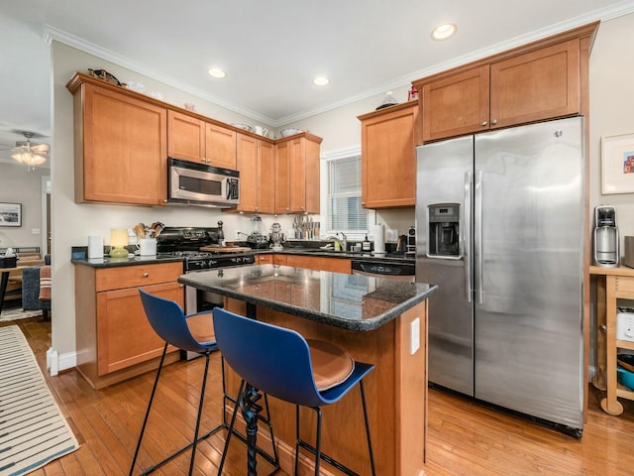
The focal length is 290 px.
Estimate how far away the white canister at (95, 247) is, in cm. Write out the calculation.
Edges: (95, 235), (95, 259)
Real span ≈ 21.2 cm
Apparent span = 259 - 235 = 24 px
Distance from the camera = focal length × real span / apparent span = 290 × 21.2 / 24 = 256.2 cm
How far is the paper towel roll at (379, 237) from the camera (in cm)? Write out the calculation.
Edges: (378, 224), (379, 253)
Real span ≈ 32.6 cm
Apparent span = √((379 - 378)² + (253 - 224)²) = 29 px
Distance from the camera = focal length × real span / apparent span = 290 × 32.6 / 29 = 326.0 cm
